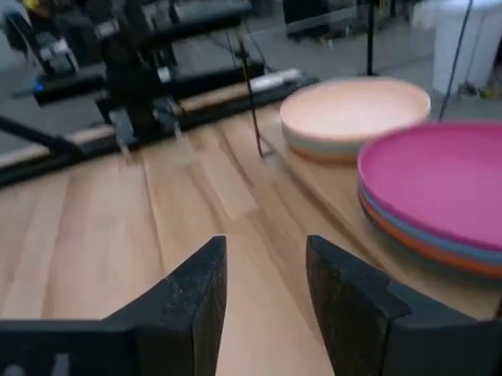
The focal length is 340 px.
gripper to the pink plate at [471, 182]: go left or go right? Right.
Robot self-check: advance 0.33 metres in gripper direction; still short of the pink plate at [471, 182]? Nope.
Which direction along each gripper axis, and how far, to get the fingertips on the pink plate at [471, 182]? Right: 0.213 metres; down: 0.051 metres; forward: 0.211 metres.
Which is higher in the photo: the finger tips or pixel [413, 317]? The finger tips.
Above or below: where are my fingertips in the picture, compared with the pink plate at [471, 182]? Below.
